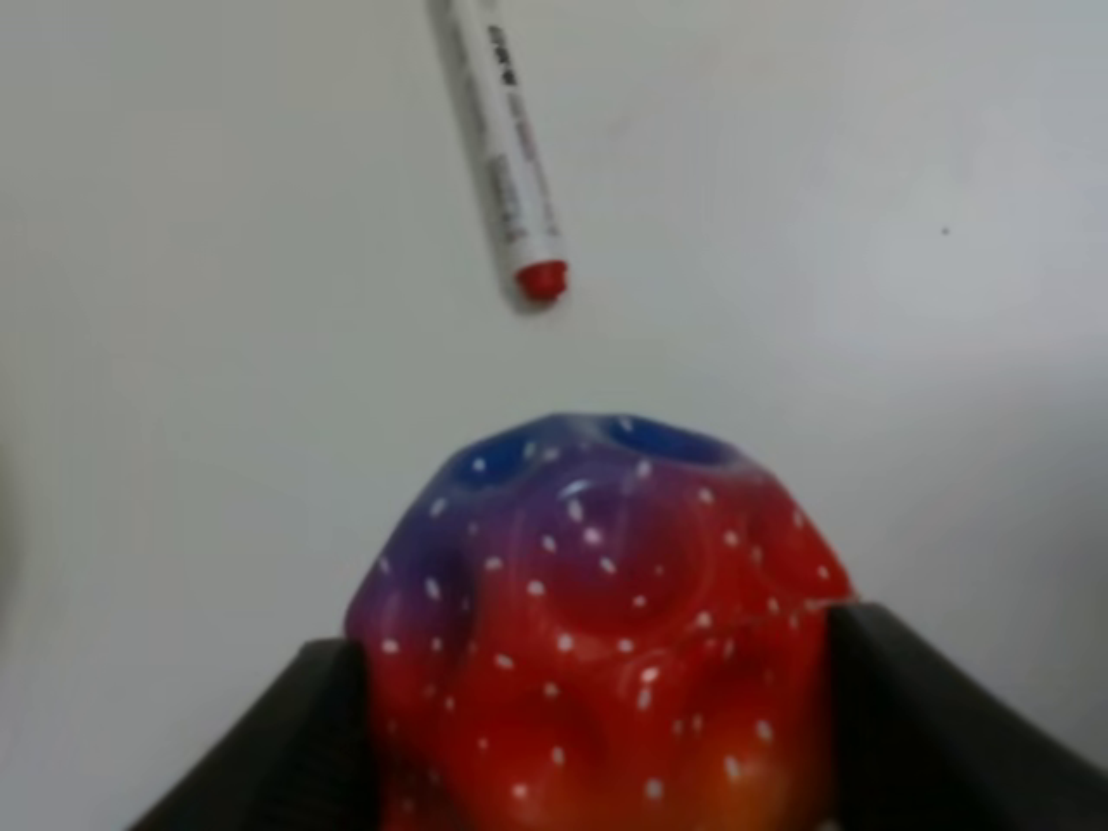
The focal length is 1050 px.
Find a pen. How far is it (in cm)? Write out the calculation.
Position in the image: (504, 146)
Edges: (481, 155), (534, 141)
Apparent size = sqrt((534 - 481)^2 + (155 - 141)^2) = 55 px
True size ≈ 1.6 cm
Distance = focal length * true size / apparent size = 1050 * 1.6 / 55 = 30.5 cm
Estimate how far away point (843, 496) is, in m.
0.288
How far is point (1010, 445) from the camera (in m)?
0.291
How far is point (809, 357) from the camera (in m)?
0.295
